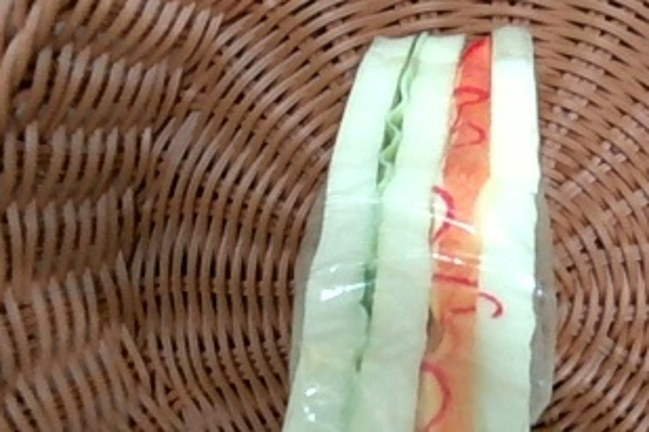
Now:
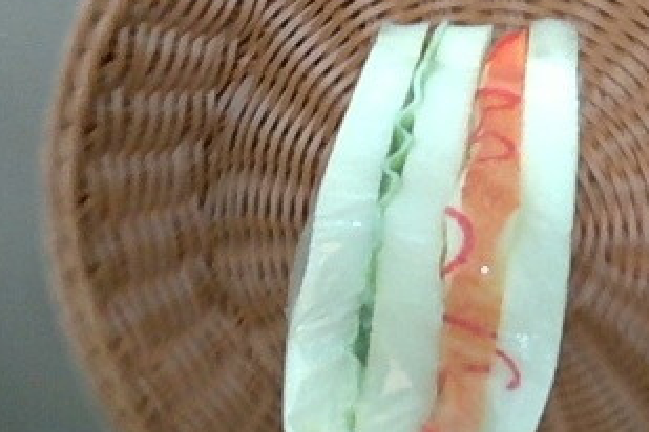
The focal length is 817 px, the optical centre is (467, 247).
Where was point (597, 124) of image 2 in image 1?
[606, 183]
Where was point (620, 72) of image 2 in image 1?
[633, 124]
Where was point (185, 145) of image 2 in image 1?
[113, 193]
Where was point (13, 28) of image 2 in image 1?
out of view
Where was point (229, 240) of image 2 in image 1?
[162, 306]
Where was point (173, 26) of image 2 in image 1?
[106, 49]
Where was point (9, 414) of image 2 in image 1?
out of view
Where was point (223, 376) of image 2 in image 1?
out of view
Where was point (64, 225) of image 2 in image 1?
out of view
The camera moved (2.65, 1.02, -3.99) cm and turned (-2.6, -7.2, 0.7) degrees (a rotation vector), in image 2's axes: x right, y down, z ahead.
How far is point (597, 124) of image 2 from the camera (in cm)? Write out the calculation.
In image 1: (606, 183)
Lens distortion: small
With the camera's turn undone = (606, 183) rotated by (2.6, 7.2, -0.7) degrees = (714, 141)
Disparity in x = 714 - 597 = 117 px
Pixels from centre = 714 - 467 = 247 px
Depth = (focal length * move right - pixels from centre * move ahead) / disparity = (817 * 2.65 - 247 * (-3.99)) / 117 = (2165.05 - (-985.53)) / 117 = 3150.58 / 117 = 26.9 cm
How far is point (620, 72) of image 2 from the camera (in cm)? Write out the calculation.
In image 1: (633, 124)
Lens distortion: small
With the camera's turn undone = (633, 124) rotated by (2.6, 7.2, -0.7) degrees = (743, 78)
Disparity in x = 743 - 620 = 123 px
Pixels from centre = 743 - 467 = 276 px
Depth = (focal length * move right - pixels from centre * move ahead) / disparity = (817 * 2.65 - 276 * (-3.99)) / 123 = (2165.05 - (-1101.24)) / 123 = 3266.29 / 123 = 26.6 cm
